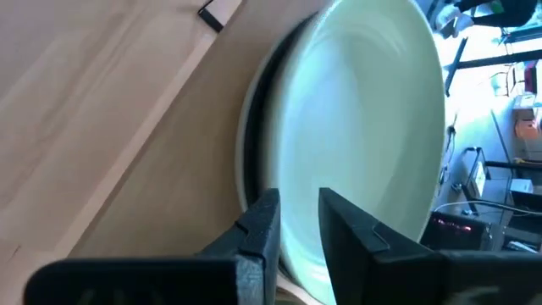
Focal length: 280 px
need to line the fingers up with the white plate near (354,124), which way, left or right? Answer: right
What depth would a depth sensor at the camera report for the white plate? I need it in centimeters. Just the number. Answer: 19.9
Estimate the vertical offset, in the gripper's frame, from the end-effector axis to the white plate. I need it in centimeters. Answer: up: 0.5
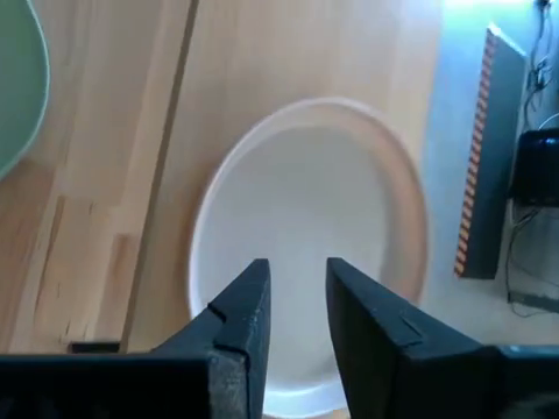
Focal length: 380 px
need to line the fingers up with the white plate near (313,197), which way, left or right? Answer: right
What depth would a depth sensor at the camera report for the white plate near (313,197)? I need it in centimeters. Just the number. Answer: 24.1
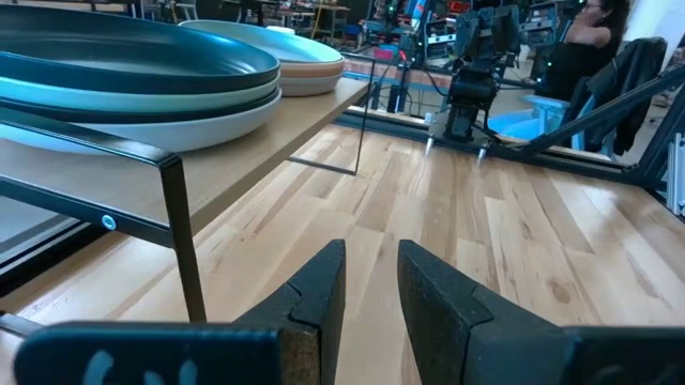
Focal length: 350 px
need to line the fingers up with the white plate near (179,137), which way, left or right? Answer: left
What depth would a depth sensor at the camera report for the top plate near (293,48)? I need it in centimeters. Just the number. Answer: 46.8
